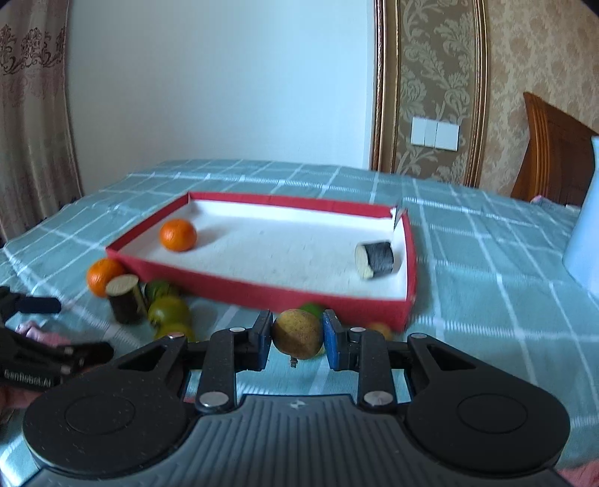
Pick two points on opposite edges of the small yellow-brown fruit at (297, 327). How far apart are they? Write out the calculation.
Real size: about 2.5 cm
Edge pixels: (297, 359), (298, 308)
Apparent size = sqrt((298 - 297)^2 + (359 - 308)^2) = 51 px
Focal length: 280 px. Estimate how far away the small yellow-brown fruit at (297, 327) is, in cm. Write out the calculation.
Depth = focal length * real size / apparent size = 280 * 2.5 / 51 = 13.7 cm
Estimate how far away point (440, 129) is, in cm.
76.5
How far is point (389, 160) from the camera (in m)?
0.828
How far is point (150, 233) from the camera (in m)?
0.337
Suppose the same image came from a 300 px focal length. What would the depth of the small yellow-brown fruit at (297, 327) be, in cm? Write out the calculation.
Depth = focal length * real size / apparent size = 300 * 2.5 / 51 = 14.7 cm
